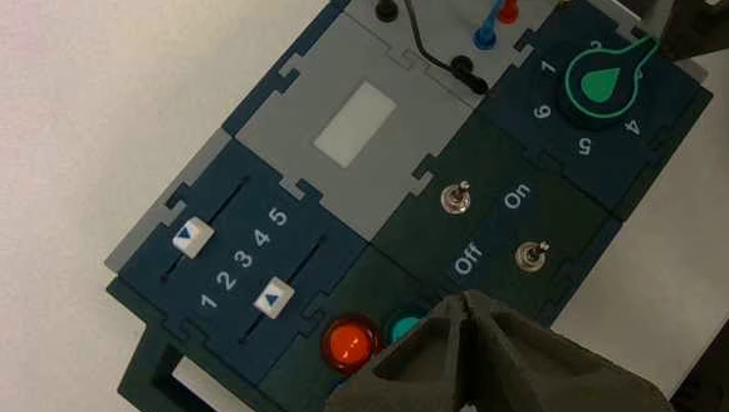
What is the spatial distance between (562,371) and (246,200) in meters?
0.256

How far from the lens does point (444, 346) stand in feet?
0.334

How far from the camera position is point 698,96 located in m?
0.309

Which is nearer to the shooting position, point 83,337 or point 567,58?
point 567,58

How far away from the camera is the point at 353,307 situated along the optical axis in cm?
30.6

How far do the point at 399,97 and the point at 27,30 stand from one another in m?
0.311

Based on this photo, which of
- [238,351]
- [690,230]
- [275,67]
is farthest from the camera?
[690,230]

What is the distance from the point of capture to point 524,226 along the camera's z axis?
30.6 cm

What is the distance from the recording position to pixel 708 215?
1.246 feet

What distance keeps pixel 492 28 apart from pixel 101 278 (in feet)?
1.055

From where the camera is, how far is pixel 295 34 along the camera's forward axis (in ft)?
1.415

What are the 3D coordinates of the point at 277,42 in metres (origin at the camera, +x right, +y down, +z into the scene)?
(-0.065, -0.126, 0.432)

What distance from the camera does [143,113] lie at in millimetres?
431

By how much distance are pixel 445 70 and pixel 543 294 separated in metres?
0.144

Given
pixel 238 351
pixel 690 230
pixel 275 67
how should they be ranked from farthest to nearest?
pixel 690 230 > pixel 275 67 > pixel 238 351

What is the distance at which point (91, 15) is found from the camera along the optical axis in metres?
0.447

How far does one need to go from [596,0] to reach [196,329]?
0.306 meters

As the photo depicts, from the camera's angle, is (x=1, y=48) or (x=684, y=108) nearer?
(x=684, y=108)

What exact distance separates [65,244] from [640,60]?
41.2cm

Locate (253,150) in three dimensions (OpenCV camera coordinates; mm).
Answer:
(-63, -32, 327)

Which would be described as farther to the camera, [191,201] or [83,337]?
[83,337]

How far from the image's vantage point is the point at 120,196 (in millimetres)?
422

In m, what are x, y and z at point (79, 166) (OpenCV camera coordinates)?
(-0.208, -0.029, 0.428)
